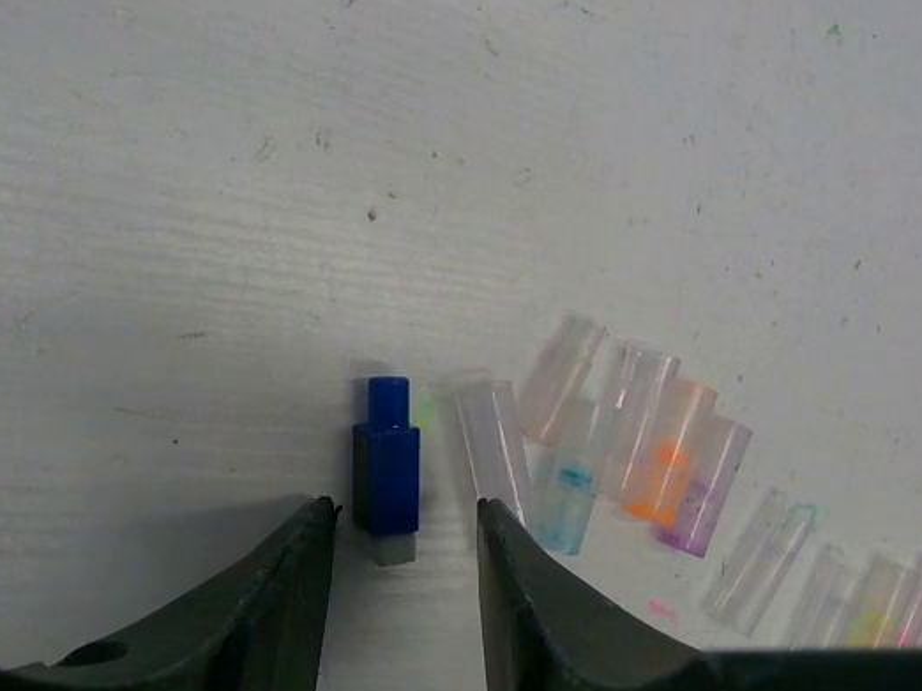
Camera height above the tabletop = 5.7 inches
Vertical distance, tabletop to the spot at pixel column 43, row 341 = 0.0 inches
